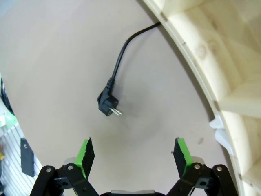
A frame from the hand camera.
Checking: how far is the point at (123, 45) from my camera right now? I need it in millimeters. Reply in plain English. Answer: The camera sees the point at (123, 45) at a depth of 288 millimeters.
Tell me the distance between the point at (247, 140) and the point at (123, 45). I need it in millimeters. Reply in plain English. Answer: The distance from the point at (247, 140) to the point at (123, 45) is 325 millimeters.
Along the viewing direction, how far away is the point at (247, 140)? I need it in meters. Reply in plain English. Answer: The range from the camera to the point at (247, 140) is 0.227 meters.
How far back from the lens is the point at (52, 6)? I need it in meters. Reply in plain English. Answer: From the viewpoint of this photo, the point at (52, 6) is 0.286 meters away.
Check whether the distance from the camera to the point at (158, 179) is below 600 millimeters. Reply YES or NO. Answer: YES
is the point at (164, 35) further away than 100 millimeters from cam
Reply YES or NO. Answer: YES
